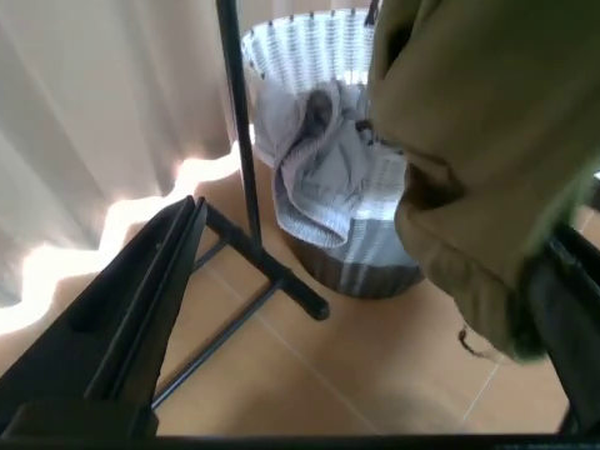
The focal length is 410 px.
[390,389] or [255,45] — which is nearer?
[255,45]

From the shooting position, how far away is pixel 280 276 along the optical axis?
2.771 feet

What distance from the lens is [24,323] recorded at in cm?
78.7

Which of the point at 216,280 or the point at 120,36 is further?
the point at 216,280

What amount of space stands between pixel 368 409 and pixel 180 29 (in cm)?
75.9

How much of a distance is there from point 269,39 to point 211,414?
2.098ft

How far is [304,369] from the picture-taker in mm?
759

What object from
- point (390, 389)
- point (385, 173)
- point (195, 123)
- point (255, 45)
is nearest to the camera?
point (385, 173)

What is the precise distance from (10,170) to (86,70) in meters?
0.196

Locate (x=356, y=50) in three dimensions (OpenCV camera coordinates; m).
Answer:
(0.099, -0.301, 0.690)

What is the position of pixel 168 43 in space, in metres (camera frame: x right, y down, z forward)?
(-0.233, -0.323, 0.724)

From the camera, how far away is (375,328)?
2.644 ft

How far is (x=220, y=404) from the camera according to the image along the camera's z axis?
2.368ft

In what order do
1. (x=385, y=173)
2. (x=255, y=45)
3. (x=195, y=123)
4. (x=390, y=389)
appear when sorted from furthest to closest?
(x=195, y=123)
(x=390, y=389)
(x=255, y=45)
(x=385, y=173)

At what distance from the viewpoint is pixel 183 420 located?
705mm

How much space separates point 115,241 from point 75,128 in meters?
0.280

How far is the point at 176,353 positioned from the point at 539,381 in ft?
2.287

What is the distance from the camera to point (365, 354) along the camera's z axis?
2.550 feet

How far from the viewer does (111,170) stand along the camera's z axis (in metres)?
0.804

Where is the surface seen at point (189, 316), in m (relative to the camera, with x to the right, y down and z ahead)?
(-0.217, 0.181, 0.808)

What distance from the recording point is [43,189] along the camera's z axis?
703mm

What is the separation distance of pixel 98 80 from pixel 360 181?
1.537ft

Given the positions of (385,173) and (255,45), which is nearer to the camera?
(385,173)
